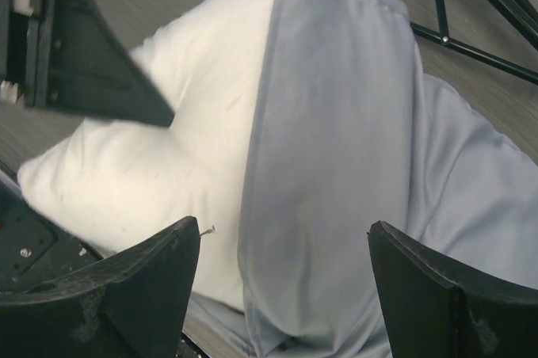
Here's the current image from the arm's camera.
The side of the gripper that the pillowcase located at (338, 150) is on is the right.
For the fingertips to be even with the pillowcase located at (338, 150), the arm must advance 0.085 metres.
